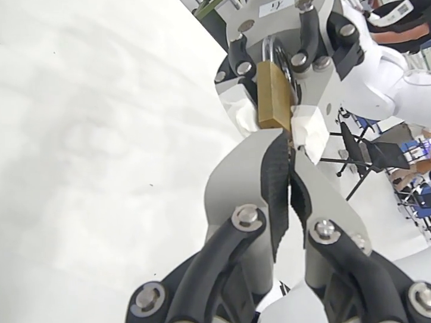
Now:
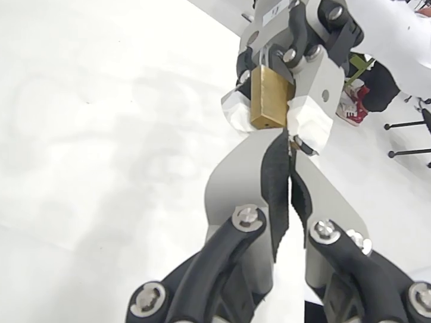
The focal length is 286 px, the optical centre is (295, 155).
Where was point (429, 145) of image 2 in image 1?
[341, 156]
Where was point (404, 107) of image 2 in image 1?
hidden
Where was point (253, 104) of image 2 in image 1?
[262, 103]
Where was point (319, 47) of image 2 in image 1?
[329, 60]
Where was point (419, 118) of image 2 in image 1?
[338, 129]
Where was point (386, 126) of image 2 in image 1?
hidden
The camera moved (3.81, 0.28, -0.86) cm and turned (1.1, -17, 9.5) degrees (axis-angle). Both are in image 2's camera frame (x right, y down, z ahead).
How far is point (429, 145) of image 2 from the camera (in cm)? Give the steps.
Same point in image 1: (341, 156)
Lens distortion: small
With the camera's turn undone = (341, 156) rotated by (-1.1, 17, -9.5) degrees = (435, 146)
Parallax in x = 435 - 429 = 6 px, too small to triangulate
Estimated depth ≈ 342.7 cm
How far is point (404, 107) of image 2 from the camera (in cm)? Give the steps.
Same point in image 1: hidden, so can't triangulate
Estimated depth ≈ 376.9 cm
